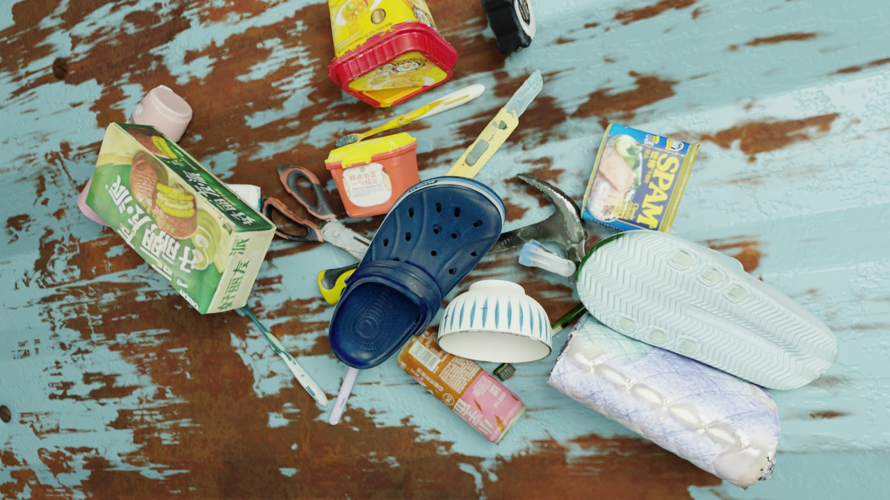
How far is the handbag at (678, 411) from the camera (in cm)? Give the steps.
Edge pixels: (563, 348), (776, 450)
Physical size across the line of sight ~ 22.0 cm
Size in the image = sqrt((776 - 563)**2 + (450 - 348)**2) = 236 px
Focal length ~ 640 px
Distance = focal length * physical size / size in the image = 640 * 22.0 / 236 = 59.7 cm
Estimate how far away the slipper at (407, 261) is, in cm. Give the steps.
Edge pixels: (481, 183), (339, 359)
Physical size across the line of sight ~ 23.3 cm
Size in the image = sqrt((481 - 339)**2 + (359 - 183)**2) = 226 px
Distance = focal length * physical size / size in the image = 640 * 23.3 / 226 = 66.0 cm
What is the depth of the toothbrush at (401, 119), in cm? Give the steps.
Edge pixels: (335, 145), (485, 87)
Physical size across the line of sight ~ 17.9 cm
Size in the image = sqrt((485 - 335)**2 + (145 - 87)**2) = 161 px
Distance = focal length * physical size / size in the image = 640 * 17.9 / 161 = 71.2 cm
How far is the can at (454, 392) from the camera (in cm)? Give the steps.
Edge pixels: (408, 340), (511, 428)
Physical size across the line of sight ~ 15.1 cm
Size in the image = sqrt((511 - 408)**2 + (428 - 340)**2) = 135 px
Distance = focal length * physical size / size in the image = 640 * 15.1 / 135 = 71.6 cm
